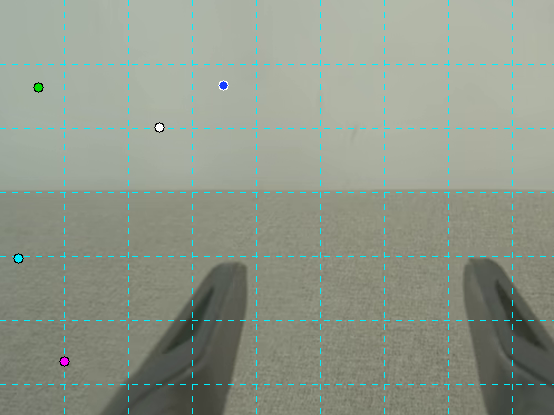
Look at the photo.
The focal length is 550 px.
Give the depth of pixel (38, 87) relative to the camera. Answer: Around 0.711 m.
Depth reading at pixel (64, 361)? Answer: Around 0.304 m.
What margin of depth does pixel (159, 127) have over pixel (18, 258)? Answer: Around 0.268 m.
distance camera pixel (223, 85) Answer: Around 0.645 m.
